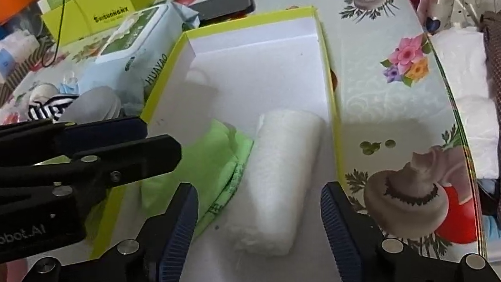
> how wide the white foam roll is?
a. 15 mm
b. 9 mm
c. 41 mm
d. 25 mm
c
> If I'm looking through this camera, how far away is the phone?
a. 1047 mm
b. 411 mm
c. 656 mm
d. 1671 mm
b
> If you stretched a string from the green cloth at [211, 164] straight to the white foam roll at [264, 212], how long would it be?
a. 119 mm
b. 60 mm
c. 236 mm
d. 30 mm
b
